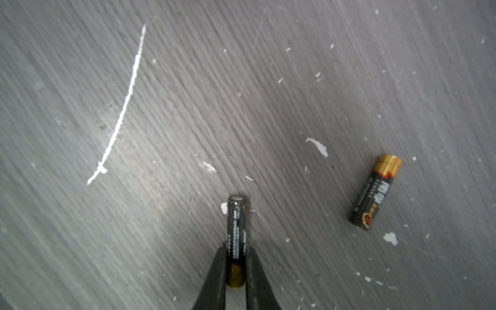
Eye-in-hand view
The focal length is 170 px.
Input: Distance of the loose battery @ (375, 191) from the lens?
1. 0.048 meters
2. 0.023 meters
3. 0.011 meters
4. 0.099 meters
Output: 4. 0.099 meters
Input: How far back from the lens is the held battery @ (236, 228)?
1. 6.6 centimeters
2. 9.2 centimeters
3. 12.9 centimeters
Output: 2. 9.2 centimeters
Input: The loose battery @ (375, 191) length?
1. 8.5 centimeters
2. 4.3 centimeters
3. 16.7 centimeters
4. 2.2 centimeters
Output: 2. 4.3 centimeters
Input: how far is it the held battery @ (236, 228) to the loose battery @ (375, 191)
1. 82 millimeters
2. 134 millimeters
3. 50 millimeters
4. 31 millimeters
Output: 1. 82 millimeters
